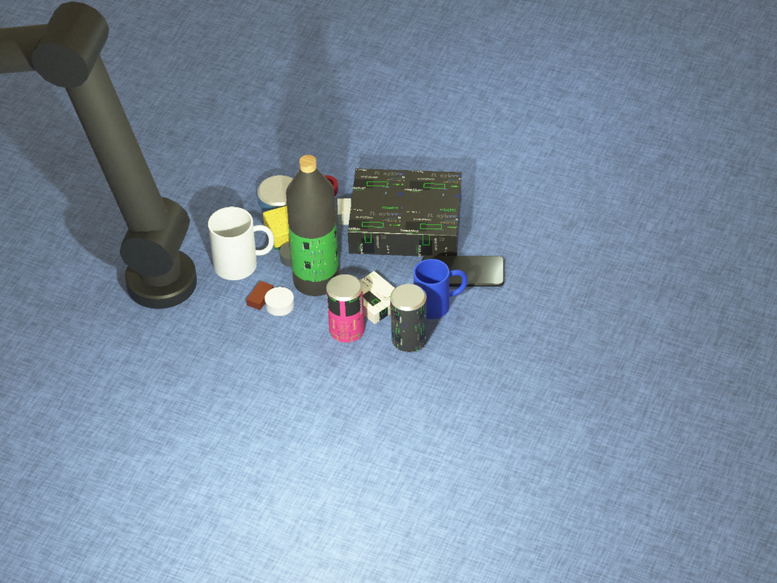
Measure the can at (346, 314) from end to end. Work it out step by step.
Actual span: about 13.0 cm
Edge pixels: (343, 274), (348, 341)
Span in pixels = sqrt((348 - 343)^2 + (341 - 274)^2) = 67 px
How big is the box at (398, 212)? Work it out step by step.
Actual span: about 20.9 cm
Edge pixels: (350, 211), (459, 214)
Span in pixels = sqrt((459 - 350)^2 + (214 - 211)^2) = 109 px
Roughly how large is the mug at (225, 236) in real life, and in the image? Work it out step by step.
Actual span: about 11.7 cm
Edge pixels: (208, 223), (256, 262)
Span in pixels = sqrt((256 - 208)^2 + (262 - 223)^2) = 62 px
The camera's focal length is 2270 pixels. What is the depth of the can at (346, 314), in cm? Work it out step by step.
Depth = focal length * actual span / span in pixels = 2270 * 13.0 / 67 = 440.4 cm
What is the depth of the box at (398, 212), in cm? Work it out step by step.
Depth = focal length * actual span / span in pixels = 2270 * 20.9 / 109 = 435.3 cm
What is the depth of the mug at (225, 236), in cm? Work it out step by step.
Depth = focal length * actual span / span in pixels = 2270 * 11.7 / 62 = 428.4 cm
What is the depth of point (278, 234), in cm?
434.1
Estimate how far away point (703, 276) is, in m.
4.292
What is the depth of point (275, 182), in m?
4.445
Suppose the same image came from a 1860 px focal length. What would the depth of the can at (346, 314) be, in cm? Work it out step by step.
Depth = focal length * actual span / span in pixels = 1860 * 13.0 / 67 = 360.9 cm
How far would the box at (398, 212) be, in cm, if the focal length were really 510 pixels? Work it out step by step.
Depth = focal length * actual span / span in pixels = 510 * 20.9 / 109 = 97.8 cm
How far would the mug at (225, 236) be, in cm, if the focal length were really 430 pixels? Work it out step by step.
Depth = focal length * actual span / span in pixels = 430 * 11.7 / 62 = 81.1 cm
